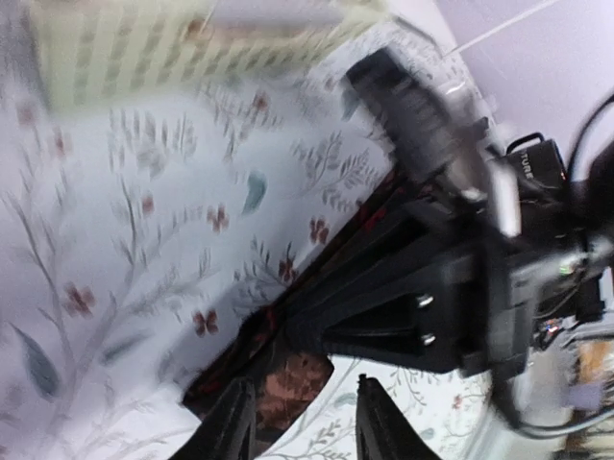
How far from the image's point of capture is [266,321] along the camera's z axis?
147 millimetres

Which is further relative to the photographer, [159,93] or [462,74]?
[462,74]

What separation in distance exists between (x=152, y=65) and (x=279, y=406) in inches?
6.57

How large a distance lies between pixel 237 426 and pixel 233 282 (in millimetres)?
105

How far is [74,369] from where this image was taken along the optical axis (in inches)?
4.35

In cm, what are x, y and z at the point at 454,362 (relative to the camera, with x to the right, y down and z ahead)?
(6.8, 6.1, 13.3)

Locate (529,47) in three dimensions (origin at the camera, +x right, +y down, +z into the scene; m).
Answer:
(0.446, -0.362, 0.479)

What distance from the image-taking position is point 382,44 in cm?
33.8

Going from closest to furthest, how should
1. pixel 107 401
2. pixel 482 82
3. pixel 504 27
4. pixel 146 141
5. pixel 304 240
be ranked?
pixel 107 401 < pixel 146 141 < pixel 304 240 < pixel 504 27 < pixel 482 82

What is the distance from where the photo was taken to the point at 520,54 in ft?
1.639

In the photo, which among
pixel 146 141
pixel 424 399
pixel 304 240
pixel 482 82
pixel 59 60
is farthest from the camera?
pixel 482 82

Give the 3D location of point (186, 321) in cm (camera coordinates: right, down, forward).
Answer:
(-5.9, 4.5, 14.9)

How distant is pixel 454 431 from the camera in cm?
25.8

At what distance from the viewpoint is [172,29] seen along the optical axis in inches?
4.17

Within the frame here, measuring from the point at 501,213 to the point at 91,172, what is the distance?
0.186 metres

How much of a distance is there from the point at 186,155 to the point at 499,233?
0.158 meters

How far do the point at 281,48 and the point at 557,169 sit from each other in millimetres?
406

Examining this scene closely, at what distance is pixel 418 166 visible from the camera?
0.389ft

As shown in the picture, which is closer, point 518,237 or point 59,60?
point 59,60

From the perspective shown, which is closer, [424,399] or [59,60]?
[59,60]

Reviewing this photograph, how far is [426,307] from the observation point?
12.5 cm

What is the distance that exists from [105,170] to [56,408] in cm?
11.5

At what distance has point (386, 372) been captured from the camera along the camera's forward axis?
0.221 m
